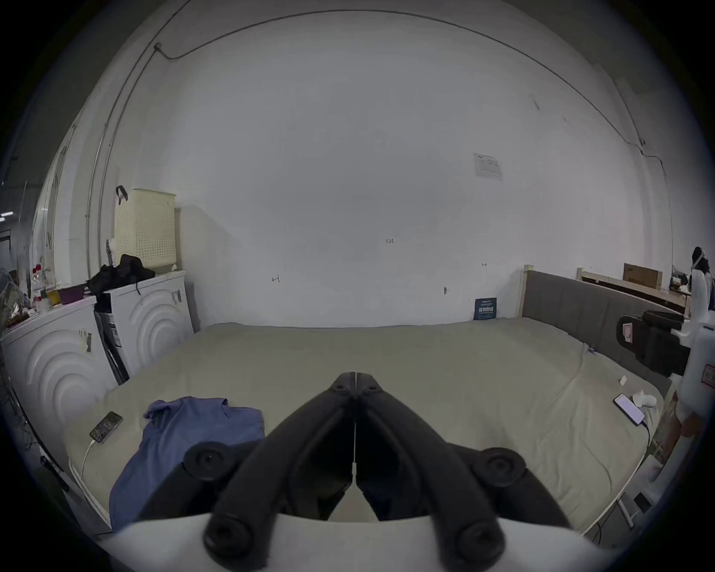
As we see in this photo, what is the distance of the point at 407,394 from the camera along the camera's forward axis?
22.57 inches

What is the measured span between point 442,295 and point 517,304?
2.001 feet

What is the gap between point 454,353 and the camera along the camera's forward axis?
0.807 meters

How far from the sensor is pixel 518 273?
119.1 centimetres

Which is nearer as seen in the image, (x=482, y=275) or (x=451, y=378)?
(x=451, y=378)

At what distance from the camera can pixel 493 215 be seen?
3.665 feet

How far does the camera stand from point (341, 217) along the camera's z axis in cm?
110.0

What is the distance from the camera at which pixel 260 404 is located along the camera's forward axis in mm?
512

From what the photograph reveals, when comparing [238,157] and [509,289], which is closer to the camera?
[238,157]

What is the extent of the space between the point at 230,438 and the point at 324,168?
48.58 inches

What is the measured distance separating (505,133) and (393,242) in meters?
1.211

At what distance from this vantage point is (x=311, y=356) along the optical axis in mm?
823

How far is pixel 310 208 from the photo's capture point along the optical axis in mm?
1083

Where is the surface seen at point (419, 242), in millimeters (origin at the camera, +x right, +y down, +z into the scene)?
(341, -248, 1138)

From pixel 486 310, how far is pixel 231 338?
1.532m

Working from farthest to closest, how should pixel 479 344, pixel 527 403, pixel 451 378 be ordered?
pixel 479 344 → pixel 451 378 → pixel 527 403

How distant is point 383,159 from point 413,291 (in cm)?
77.3

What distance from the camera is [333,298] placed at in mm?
1181

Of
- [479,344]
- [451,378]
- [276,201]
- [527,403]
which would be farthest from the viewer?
[276,201]

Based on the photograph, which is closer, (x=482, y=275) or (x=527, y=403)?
(x=527, y=403)

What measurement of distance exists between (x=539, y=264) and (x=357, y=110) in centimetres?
162.0

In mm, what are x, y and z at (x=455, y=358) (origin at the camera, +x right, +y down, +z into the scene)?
(388, 287, 757)

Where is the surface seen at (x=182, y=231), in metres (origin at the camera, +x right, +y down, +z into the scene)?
(-1.177, -0.372, 1.063)
